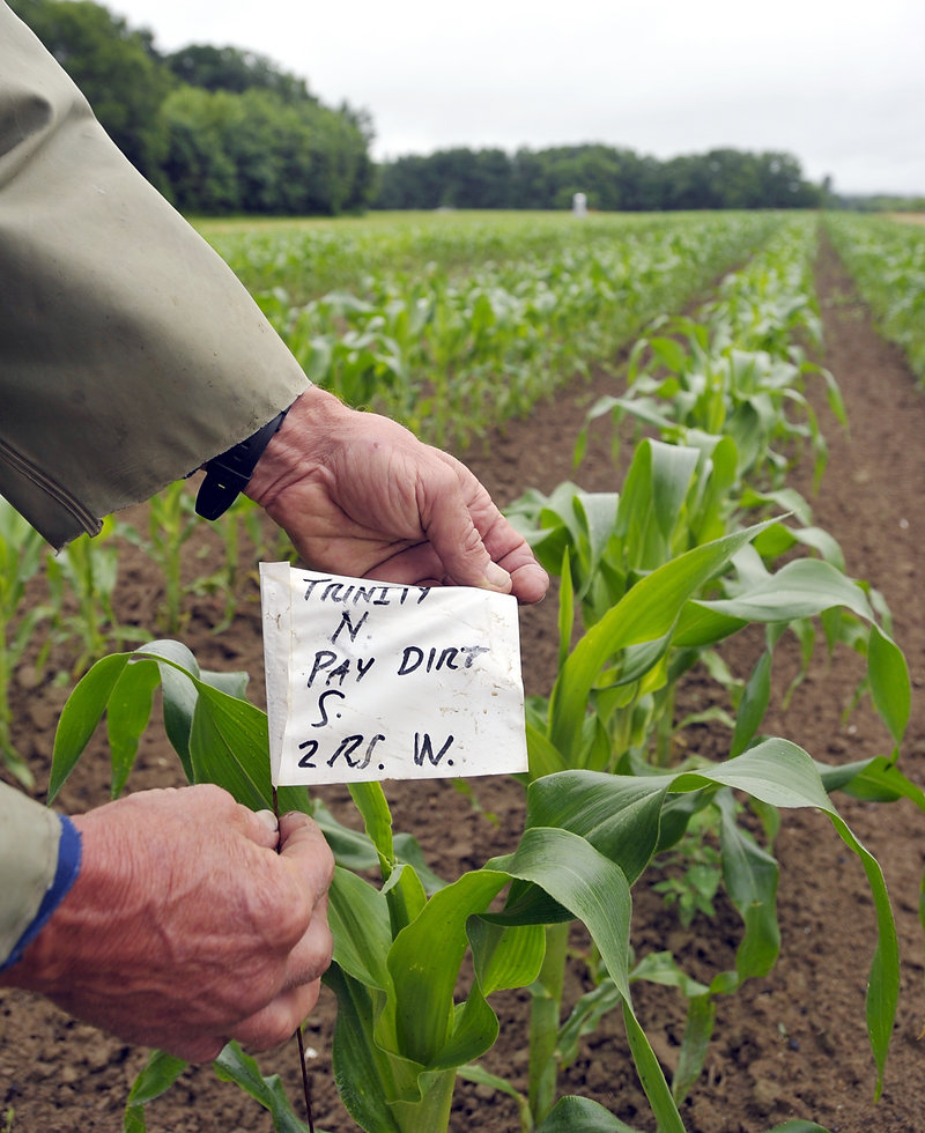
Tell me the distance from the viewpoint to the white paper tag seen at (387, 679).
The depth is 44.2 centimetres.
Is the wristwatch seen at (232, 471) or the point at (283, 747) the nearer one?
The point at (283, 747) is closer to the camera.
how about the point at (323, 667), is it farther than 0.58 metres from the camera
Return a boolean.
false
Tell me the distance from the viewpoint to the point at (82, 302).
About 48.5 centimetres.
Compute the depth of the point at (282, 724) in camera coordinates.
Depth: 43.0 centimetres.
